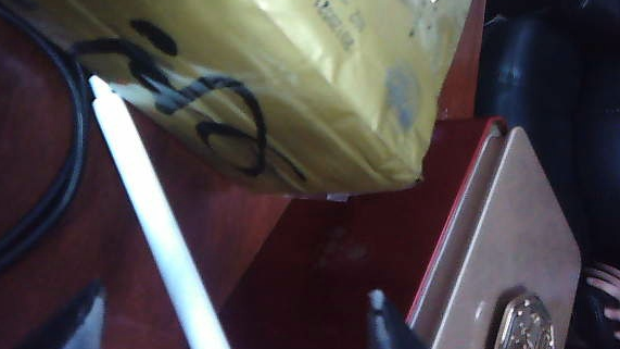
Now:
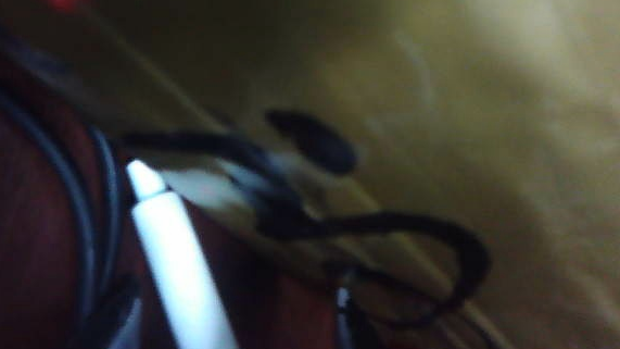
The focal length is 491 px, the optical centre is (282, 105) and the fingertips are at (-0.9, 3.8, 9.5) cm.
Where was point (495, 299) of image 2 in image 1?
[274, 128]
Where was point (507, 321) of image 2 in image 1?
[289, 144]
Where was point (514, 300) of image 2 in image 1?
[280, 125]
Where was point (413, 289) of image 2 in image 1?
[242, 134]
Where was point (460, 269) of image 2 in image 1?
[250, 109]
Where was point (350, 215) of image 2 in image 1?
[190, 83]
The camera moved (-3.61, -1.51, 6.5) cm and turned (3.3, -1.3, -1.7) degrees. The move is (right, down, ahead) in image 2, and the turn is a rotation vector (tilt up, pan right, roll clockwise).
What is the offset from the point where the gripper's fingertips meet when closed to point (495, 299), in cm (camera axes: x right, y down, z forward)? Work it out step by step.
In image 1: (274, 128)
Lens distortion: small
Corrected for the turn = (274, 128) rotated by (-3.3, 1.3, 1.7) degrees = (284, 156)
Parallax in x = 284 − 495 = -211 px
Pixels from centre = 284 − 282 = 2 px
Depth = (focal length × move right − pixels from centre × move ahead) / parallax = (491 × (-3.61) − 2 × 6.5) / (-211) = (-1772.51 − 13) / (-211) = -1785.51 / (-211) = 8.5 cm
Right of the camera = (x − centre x) × depth / focal length = (495 − 282) × 8.5 / 491 = 3.7 cm
Down from the camera = (y − centre y) × depth / focal length = (299 − 105) × 8.5 / 491 = 3.4 cm
From the fingertips = (right, down, depth) − fingertips = (3.7, 3.4, 8.5) − (-0.9, 3.8, 9.5) = (4.6, -0.4, -1.0) cm
Between the fingers? maybe
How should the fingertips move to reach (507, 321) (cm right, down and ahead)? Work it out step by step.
In image 1: (289, 144)
Lens distortion: small
Corrected for the turn = (289, 144) rotated by (-3.3, 1.3, 1.7) degrees = (299, 173)
Parallax in x = 299 − 507 = -208 px
Pixels from centre = 299 − 282 = 17 px
Depth = (focal length × move right − pixels from centre × move ahead) / parallax = (491 × (-3.61) − 17 × 6.5) / (-208) = (-1772.51 − 110.5) / (-208) = -1883.01 / (-208) = 9.1 cm
Right of the camera = (x − centre x) × depth / focal length = (507 − 282) × 9.1 / 491 = 4.2 cm
Down from the camera = (y − centre y) × depth / focal length = (321 − 105) × 9.1 / 491 = 4.0 cm
From the fingertips = (right, down, depth) − fingertips = (4.2, 4.0, 9.1) − (-0.9, 3.8, 9.5) = (5.1, 0.2, -0.4) cm
Between the fingers? no
